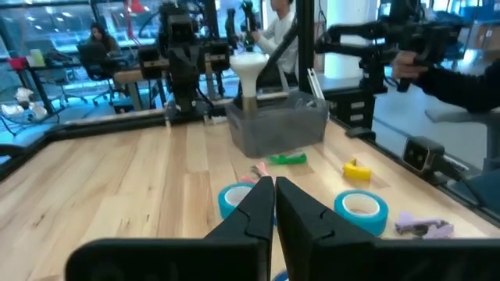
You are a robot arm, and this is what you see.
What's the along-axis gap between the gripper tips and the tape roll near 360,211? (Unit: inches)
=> The tape roll near 360,211 is 6.4 inches ahead.
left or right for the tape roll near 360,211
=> That's right.
